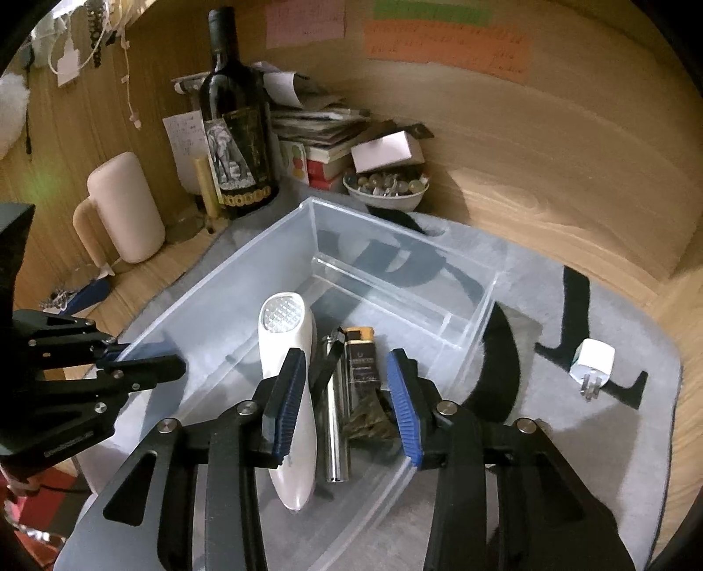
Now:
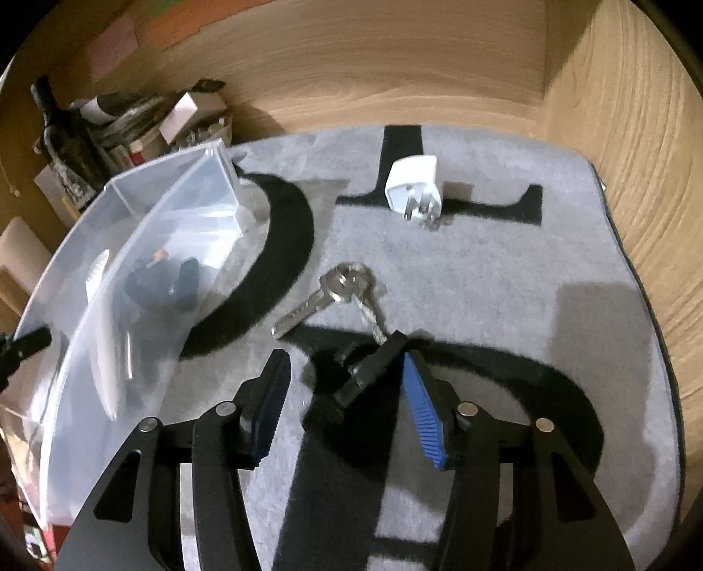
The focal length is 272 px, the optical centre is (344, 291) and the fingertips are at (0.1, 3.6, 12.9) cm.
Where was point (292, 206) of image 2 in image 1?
[503, 338]
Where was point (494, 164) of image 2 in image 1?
[629, 347]
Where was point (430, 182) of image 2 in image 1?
[607, 373]
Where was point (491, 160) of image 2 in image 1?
[628, 342]
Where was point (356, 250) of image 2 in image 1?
[546, 407]
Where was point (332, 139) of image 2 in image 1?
[527, 264]
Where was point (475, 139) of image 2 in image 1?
[625, 317]
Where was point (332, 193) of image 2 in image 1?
[532, 336]
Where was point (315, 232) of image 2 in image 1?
[521, 378]
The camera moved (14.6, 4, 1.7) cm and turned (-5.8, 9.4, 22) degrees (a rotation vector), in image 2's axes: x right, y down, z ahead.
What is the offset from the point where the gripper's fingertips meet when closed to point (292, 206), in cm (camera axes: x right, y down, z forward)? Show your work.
In image 1: (503, 338)
Lens distortion: too large to triangulate
Depth ~ 21.1 cm
Right of the camera ~ -4.2 cm
Down from the camera ~ -7.0 cm
From the fingertips = (right, down, depth) - fingertips = (-4.2, -7.0, 21.1) - (0.1, 3.6, 12.9) = (-4.3, -10.6, 8.2) cm
If I closed now, would that point be between the fingertips? no
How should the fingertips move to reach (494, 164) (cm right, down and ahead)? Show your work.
In image 1: (629, 347)
Lens distortion: significant, but it mostly cancels in the depth
Corrected for the turn = (629, 347) rotated by (5.8, -9.4, -22) degrees = (545, 226)
Shift in y = 226 - 164 = 62 px
Pixels from centre = 226 - 291 = -65 px
Depth = (focal length * move down - pixels from centre * move ahead) / shift = (272 * 4 - (-65) * 1.7) / 62 = (1088 - (-110.5)) / 62 = 1198.5 / 62 = 19.3 cm
Right of the camera ~ 13.2 cm
Down from the camera ~ -11.1 cm
From the fingertips = (right, down, depth) - fingertips = (13.2, -11.1, 19.3) - (0.1, 3.6, 12.9) = (13.1, -14.7, 6.4) cm
If I closed now, would that point be between the fingertips? no
